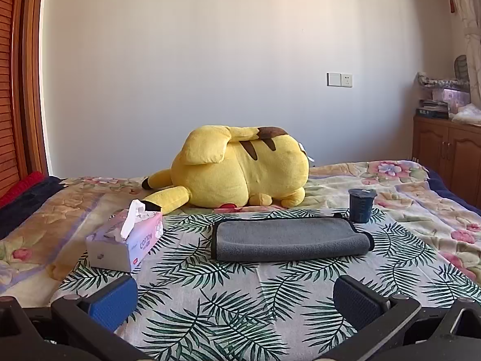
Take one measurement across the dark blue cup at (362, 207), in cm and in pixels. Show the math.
Real size ≈ 7.9 cm
Edges: (362, 188), (362, 223)
Size in the image = 223 - 188 = 35 px
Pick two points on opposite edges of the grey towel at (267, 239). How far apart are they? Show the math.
Real size ≈ 28.5 cm
Edges: (212, 241), (371, 236)
Size in the image = √((371 - 212)² + (241 - 236)²) = 159 px
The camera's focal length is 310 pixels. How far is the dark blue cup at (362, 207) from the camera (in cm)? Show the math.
Depth = focal length × real size / size in the image = 310 × 7.9 / 35 = 70.0 cm
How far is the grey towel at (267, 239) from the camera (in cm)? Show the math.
Depth = focal length × real size / size in the image = 310 × 28.5 / 159 = 55.6 cm
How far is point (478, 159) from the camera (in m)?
1.202
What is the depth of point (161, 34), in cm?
154.5
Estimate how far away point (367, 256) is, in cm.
50.7
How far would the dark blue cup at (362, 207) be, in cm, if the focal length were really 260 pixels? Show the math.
Depth = focal length × real size / size in the image = 260 × 7.9 / 35 = 58.7 cm
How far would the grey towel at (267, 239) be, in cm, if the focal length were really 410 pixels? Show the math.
Depth = focal length × real size / size in the image = 410 × 28.5 / 159 = 73.5 cm
